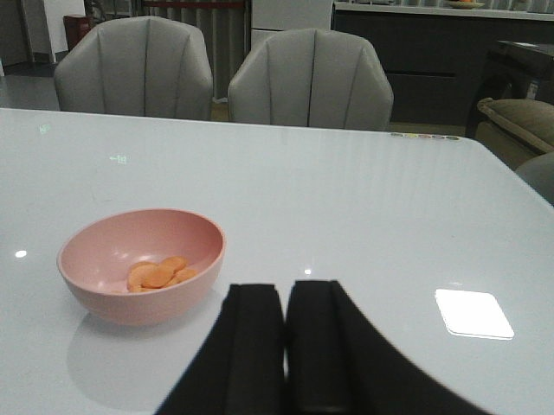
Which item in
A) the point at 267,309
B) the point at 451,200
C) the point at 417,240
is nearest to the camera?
the point at 267,309

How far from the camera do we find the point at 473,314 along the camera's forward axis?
392 mm

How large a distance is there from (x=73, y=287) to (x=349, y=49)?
1.125 m

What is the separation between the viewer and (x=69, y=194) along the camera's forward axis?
1.874 feet

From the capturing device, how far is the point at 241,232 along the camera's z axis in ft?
1.650

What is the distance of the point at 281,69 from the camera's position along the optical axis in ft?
4.185

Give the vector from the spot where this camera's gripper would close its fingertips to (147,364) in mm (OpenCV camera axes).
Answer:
(-98, 93, 205)

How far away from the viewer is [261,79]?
1252mm

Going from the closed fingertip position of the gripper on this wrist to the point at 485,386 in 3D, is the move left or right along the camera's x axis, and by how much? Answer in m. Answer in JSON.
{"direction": "right", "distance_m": 0.153}

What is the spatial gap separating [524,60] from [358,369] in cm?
197.6

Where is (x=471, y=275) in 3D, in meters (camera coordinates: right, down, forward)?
(0.204, 0.081, 0.447)

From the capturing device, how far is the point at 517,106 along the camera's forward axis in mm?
1424

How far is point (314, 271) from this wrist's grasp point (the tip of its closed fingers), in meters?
0.328

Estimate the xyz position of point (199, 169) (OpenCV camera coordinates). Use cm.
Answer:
(-11.9, -4.5, 67.4)

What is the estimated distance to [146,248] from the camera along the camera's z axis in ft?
1.321

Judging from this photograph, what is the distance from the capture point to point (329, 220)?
0.540 metres

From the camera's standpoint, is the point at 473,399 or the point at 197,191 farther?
the point at 197,191

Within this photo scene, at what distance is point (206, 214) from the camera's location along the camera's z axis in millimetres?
538

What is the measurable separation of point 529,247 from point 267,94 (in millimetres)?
911

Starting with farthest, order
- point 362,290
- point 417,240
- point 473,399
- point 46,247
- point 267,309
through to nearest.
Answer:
point 417,240 > point 46,247 > point 362,290 > point 473,399 > point 267,309

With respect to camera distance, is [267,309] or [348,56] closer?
[267,309]

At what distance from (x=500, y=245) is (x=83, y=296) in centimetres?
45.0

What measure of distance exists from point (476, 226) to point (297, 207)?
0.229 meters

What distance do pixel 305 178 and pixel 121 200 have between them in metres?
0.269

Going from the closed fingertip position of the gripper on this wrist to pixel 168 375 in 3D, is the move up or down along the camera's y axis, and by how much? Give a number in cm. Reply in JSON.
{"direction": "down", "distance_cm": 9.8}

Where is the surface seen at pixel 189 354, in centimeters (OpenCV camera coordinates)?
(-6.6, 12.1, 33.2)

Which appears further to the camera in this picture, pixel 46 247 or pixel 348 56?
pixel 348 56
